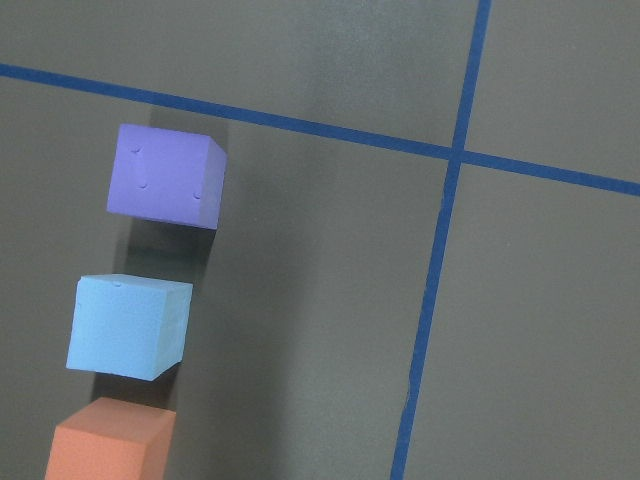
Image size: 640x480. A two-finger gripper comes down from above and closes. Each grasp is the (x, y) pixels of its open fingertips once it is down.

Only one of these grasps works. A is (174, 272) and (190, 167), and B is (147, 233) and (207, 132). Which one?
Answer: B

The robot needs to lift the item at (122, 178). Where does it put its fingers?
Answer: [[164, 241], [182, 120]]

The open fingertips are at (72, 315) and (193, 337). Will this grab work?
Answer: Yes

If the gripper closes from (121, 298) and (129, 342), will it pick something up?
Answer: No

